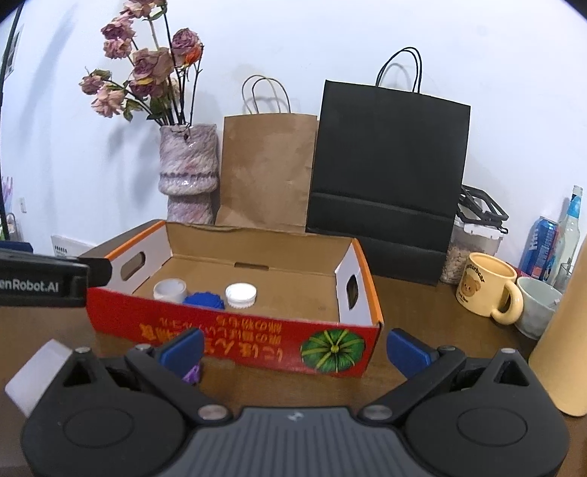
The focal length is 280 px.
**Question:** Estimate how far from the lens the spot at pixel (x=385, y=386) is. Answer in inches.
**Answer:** About 9.6 inches.

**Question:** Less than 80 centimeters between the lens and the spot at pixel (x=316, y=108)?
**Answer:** yes

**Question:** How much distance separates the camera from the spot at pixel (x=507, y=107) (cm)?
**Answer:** Roughly 41.6 centimeters from the viewpoint.

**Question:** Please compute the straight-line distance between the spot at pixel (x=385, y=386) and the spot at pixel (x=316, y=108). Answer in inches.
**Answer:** Approximately 20.2 inches.

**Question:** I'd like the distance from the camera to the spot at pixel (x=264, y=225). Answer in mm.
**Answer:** Looks like 557 millimeters.

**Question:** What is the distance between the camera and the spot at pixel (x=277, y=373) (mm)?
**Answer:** About 255 millimeters from the camera.

